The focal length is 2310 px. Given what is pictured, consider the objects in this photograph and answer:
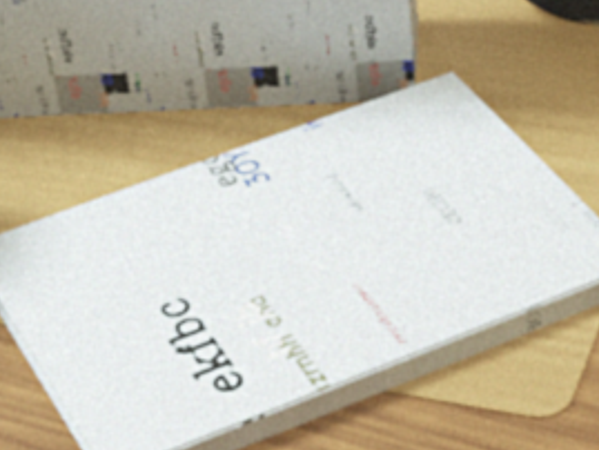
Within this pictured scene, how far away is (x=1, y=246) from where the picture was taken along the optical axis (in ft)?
2.627

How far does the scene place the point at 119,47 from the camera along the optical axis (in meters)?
0.855

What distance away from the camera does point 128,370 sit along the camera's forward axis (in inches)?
29.27

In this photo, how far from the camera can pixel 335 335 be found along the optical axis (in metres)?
0.748

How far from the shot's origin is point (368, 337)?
74.5 cm

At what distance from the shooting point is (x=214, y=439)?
71.8 cm
